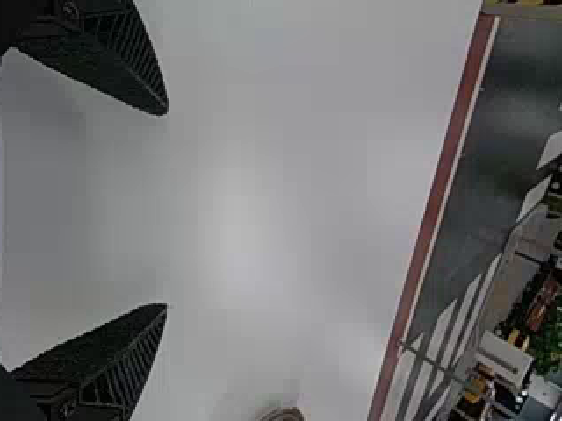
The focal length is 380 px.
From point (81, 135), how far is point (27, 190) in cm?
4.1

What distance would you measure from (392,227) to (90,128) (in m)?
0.40

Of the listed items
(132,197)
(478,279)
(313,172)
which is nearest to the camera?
(132,197)

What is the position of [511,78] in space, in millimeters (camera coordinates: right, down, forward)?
(2014, -1159, 3110)

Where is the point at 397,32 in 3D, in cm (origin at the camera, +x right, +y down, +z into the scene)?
(11.5, -17.5, 36.1)

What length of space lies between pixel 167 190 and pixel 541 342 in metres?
10.50

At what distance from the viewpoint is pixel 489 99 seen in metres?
2.90

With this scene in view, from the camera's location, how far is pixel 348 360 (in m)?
0.58

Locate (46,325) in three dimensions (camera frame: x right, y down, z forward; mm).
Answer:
(-145, 72, 251)

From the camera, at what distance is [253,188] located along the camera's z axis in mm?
321

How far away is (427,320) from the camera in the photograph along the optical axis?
4.01 meters

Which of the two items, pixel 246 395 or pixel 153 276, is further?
pixel 246 395

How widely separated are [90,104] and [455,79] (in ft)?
1.42

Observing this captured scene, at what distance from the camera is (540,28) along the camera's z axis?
318.0cm

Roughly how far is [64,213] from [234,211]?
12.0 cm

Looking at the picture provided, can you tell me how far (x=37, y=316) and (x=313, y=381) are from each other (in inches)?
15.19

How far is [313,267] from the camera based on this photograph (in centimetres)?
42.1

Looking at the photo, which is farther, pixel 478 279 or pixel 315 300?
pixel 478 279

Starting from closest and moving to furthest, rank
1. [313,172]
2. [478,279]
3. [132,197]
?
[132,197] < [313,172] < [478,279]

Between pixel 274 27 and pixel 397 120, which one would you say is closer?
pixel 274 27

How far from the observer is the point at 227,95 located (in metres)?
0.27

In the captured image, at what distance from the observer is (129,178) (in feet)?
0.84

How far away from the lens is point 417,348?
163.53 inches
